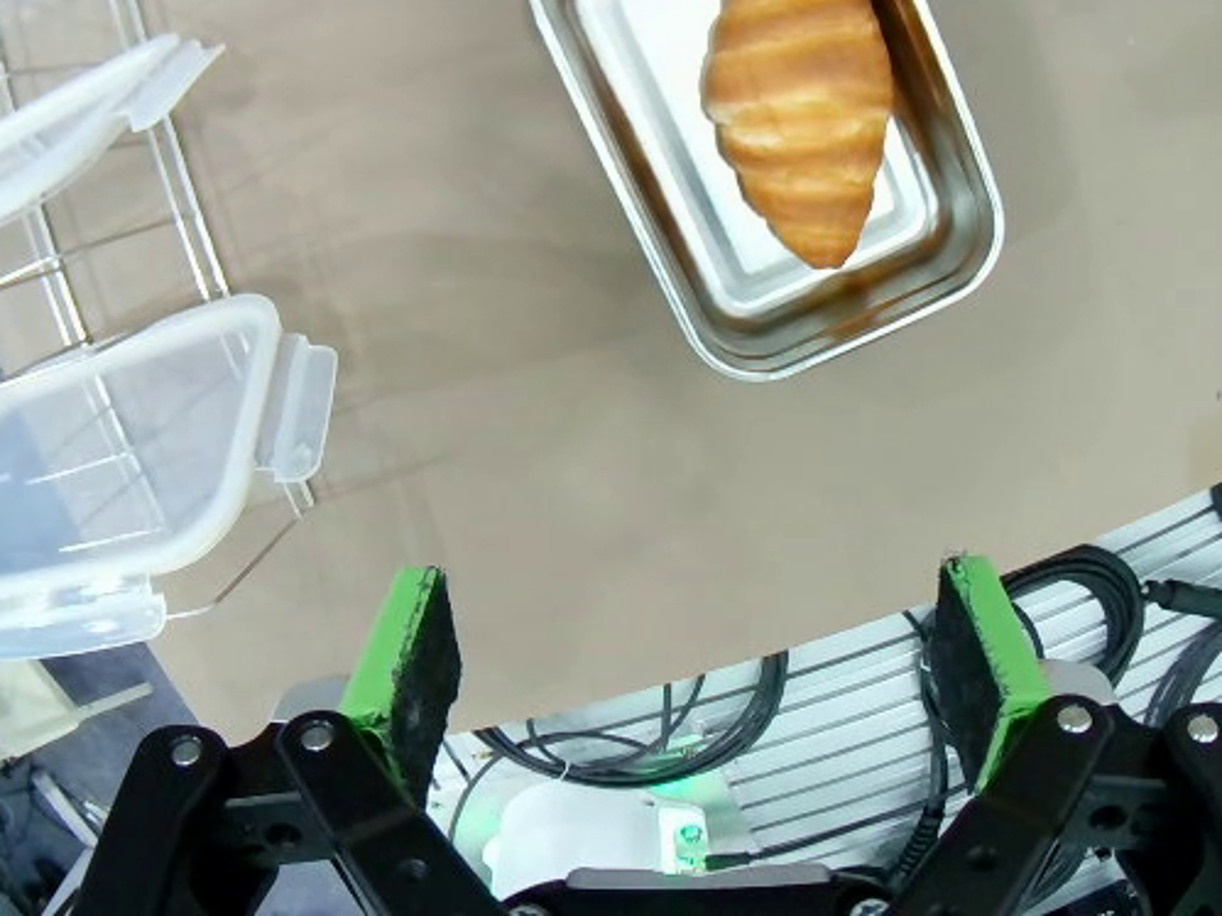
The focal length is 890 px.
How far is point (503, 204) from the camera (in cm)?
36.6
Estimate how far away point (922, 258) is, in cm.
35.4
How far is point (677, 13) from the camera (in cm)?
34.4
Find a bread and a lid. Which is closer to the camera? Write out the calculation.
Bread: at (799, 84), depth ≈ 31.2 cm
Lid: at (96, 473), depth ≈ 36.0 cm
Compare the depths: 31.2 < 36.0
Answer: bread
